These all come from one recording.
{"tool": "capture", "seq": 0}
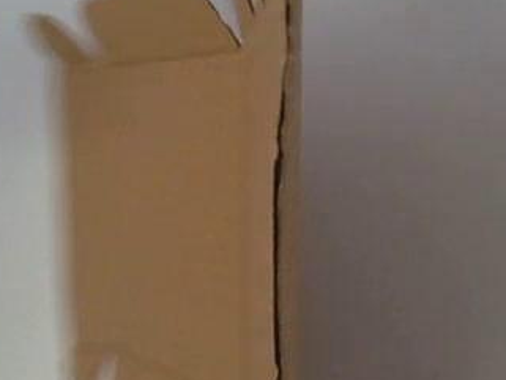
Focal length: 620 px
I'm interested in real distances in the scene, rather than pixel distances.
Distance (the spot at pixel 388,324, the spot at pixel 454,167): 6 cm
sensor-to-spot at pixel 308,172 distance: 27 cm
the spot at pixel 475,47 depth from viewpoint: 23 cm
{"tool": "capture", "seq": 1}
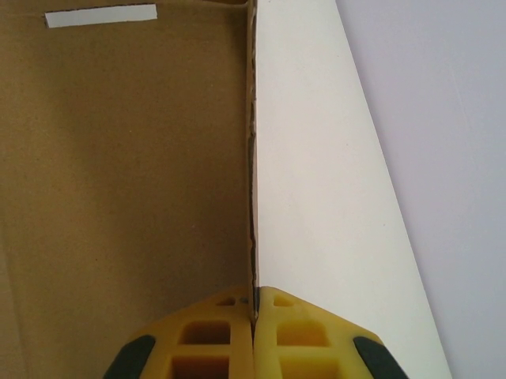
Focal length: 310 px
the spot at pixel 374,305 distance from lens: 40 cm
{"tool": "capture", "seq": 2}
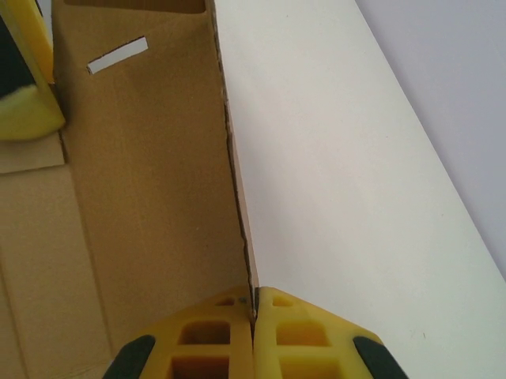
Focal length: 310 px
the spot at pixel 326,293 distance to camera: 28 cm
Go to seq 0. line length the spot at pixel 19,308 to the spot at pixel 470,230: 30 cm
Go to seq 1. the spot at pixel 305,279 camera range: 31 cm
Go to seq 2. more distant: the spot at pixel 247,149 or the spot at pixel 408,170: The spot at pixel 408,170
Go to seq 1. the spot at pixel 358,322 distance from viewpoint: 37 cm
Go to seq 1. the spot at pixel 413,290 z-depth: 50 cm
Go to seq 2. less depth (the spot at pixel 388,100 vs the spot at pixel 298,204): The spot at pixel 298,204
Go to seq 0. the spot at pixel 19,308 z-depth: 40 cm
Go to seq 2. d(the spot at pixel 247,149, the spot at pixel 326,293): 15 cm
